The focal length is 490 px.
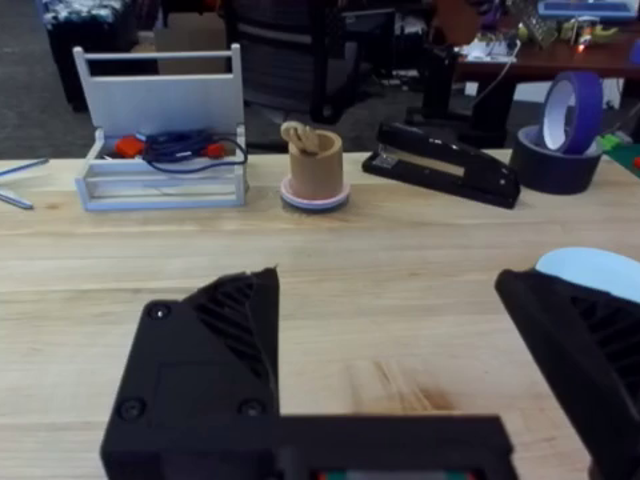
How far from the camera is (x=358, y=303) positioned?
427mm

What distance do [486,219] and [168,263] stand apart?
0.340 meters

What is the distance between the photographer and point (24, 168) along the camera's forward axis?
601 mm

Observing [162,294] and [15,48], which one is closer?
[162,294]

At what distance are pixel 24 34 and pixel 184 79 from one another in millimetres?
5168

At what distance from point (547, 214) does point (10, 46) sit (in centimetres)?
503.5

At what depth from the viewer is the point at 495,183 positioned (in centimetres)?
56.1

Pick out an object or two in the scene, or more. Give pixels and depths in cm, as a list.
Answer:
- blue plate (610, 278): 46.5 cm

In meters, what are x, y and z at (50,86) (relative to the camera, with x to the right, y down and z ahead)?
(-1.933, -1.104, 3.338)

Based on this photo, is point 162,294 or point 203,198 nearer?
point 162,294

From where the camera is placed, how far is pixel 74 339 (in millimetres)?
379

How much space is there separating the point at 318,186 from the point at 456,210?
15.8 centimetres

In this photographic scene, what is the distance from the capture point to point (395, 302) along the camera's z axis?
431 mm

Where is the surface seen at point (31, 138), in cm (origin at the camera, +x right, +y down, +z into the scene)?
(-163.6, -57.9, 263.1)

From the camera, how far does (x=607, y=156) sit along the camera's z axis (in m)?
0.679

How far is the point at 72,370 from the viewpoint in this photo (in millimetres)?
354

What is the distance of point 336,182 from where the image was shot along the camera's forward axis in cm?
54.9

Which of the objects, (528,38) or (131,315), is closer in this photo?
(131,315)
